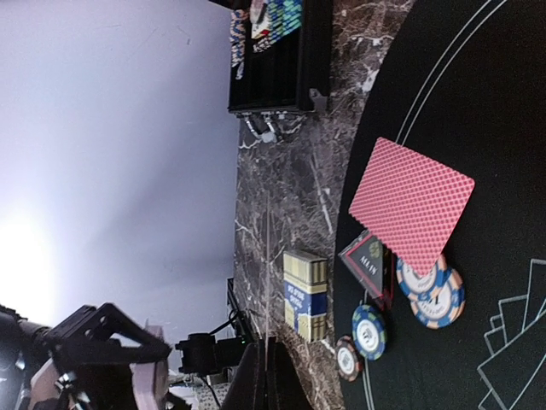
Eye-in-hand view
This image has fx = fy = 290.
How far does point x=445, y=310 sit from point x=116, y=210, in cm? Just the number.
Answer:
63.7
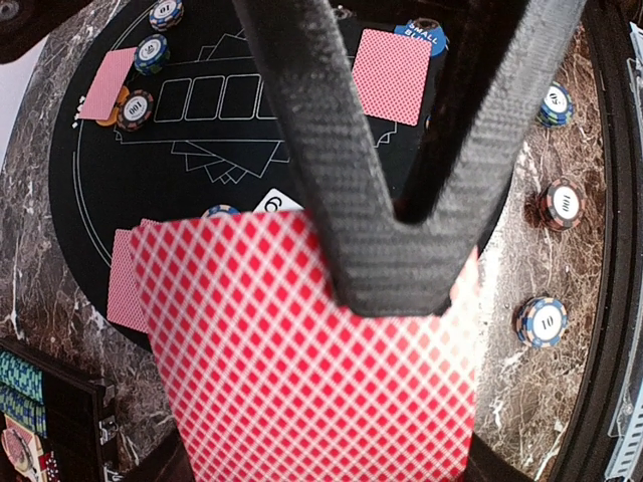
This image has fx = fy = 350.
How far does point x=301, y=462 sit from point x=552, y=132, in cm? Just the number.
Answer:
32.1
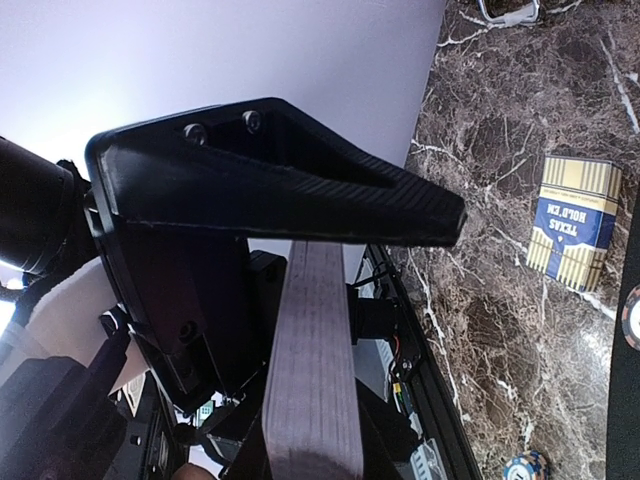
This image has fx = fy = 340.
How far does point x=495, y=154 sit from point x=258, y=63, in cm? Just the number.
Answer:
36.9
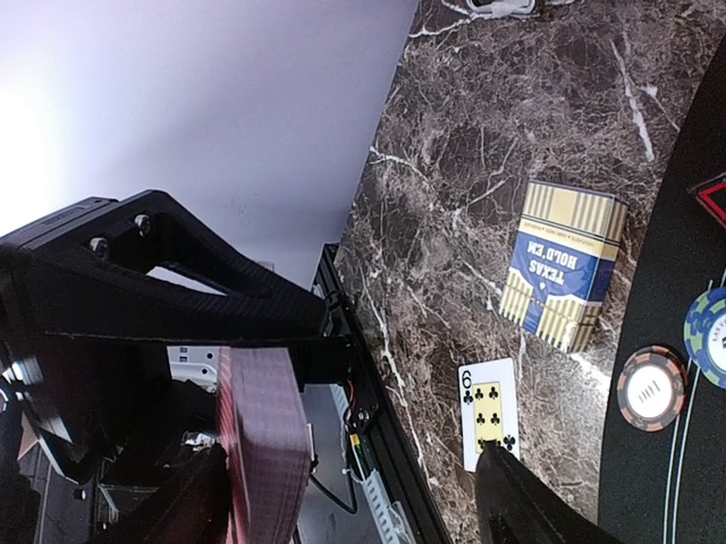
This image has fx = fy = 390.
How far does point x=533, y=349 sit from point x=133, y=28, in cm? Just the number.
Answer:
54.8
